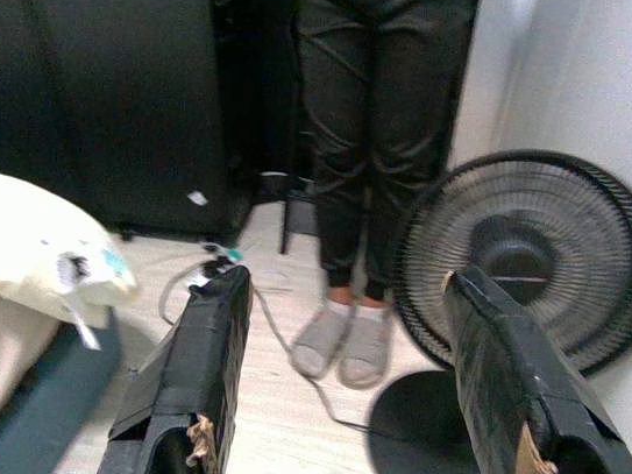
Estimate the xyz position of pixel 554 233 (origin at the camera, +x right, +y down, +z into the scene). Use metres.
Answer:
(0.322, -0.005, 0.652)

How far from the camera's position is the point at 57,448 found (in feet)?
2.916

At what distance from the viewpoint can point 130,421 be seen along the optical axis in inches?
2.54

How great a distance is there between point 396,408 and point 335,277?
1.063 ft

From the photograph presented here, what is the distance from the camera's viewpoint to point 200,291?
0.298 ft

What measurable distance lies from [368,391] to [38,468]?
2.162 feet

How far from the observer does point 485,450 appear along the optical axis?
81mm

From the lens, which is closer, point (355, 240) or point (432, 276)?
point (432, 276)

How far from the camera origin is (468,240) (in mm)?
684

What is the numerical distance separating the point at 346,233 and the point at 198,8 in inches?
24.15

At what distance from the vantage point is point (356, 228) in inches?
43.92

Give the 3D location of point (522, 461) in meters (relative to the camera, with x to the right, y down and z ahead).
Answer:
(0.030, 0.033, 0.070)

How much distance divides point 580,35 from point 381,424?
2.864ft

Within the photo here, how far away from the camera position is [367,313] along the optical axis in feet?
3.792

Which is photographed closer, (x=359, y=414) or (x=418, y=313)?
(x=418, y=313)

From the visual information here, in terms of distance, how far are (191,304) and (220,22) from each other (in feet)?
3.887

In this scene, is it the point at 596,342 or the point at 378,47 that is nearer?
the point at 596,342

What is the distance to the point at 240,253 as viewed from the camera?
1.468 m

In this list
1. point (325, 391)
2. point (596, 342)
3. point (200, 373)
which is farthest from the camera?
point (325, 391)

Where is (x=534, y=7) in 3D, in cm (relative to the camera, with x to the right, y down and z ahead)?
(56.1, -58.9, 122.2)

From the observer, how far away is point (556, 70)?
103.8 centimetres

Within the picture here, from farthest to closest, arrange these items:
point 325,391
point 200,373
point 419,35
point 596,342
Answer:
point 325,391 → point 419,35 → point 596,342 → point 200,373

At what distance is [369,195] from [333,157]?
0.135 m
